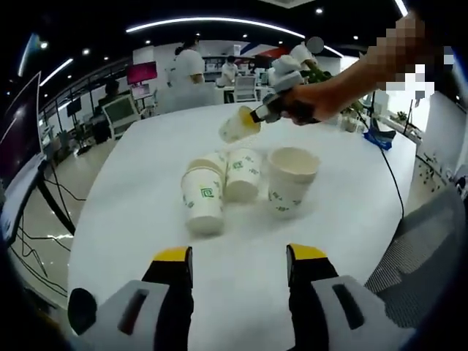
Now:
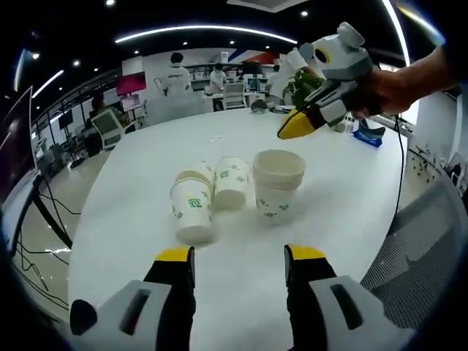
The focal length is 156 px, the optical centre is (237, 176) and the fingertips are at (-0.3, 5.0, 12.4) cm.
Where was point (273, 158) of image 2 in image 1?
[286, 154]
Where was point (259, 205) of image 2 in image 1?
[271, 198]
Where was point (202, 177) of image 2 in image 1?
[214, 166]
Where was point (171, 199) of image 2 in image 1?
[182, 188]
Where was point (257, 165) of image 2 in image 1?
[270, 160]
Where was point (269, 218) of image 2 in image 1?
[281, 212]
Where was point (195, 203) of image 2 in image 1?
[207, 193]
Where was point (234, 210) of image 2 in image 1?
[246, 202]
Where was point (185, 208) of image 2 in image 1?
[197, 197]
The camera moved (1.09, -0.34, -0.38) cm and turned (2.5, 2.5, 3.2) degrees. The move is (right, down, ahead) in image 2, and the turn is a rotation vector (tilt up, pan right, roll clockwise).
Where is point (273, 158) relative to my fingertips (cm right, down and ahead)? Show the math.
Same point in image 1: (286, 154)
Lens distortion: small
Without the rotation = (286, 154) rotated by (-2.5, -2.5, -3.2) degrees = (277, 159)
Disparity in x = 277 - 273 = 4 px, too small to triangulate
Depth by eye ≈ 22.5 cm
Right of the camera = (x - centre x) · depth / focal length = (273 - 237) · 22.5 / 156 = 5.2 cm
Down from the camera = (y - centre y) · depth / focal length = (158 - 176) · 22.5 / 156 = -2.6 cm
Offset = (right, down, depth) - fingertips = (5.2, -2.6, 22.5) - (-0.3, 5.0, 12.4) = (5.5, -7.6, 10.1) cm
Would the fingertips close on that exact spot? no
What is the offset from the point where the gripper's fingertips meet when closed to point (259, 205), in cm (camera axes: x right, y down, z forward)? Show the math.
Same point in image 1: (271, 198)
Lens distortion: small
Without the rotation = (271, 198) rotated by (-2.5, -2.5, -3.2) degrees = (266, 203)
Disparity in x = 266 - 259 = 7 px, too small to triangulate
Depth by eye ≈ 23.3 cm
Right of the camera = (x - centre x) · depth / focal length = (259 - 237) · 23.3 / 156 = 3.3 cm
Down from the camera = (y - centre y) · depth / focal length = (205 - 176) · 23.3 / 156 = 4.3 cm
Offset = (right, down, depth) - fingertips = (3.3, 4.3, 23.3) - (-0.3, 5.0, 12.4) = (3.6, -0.7, 10.9) cm
Would the fingertips close on that exact spot? no
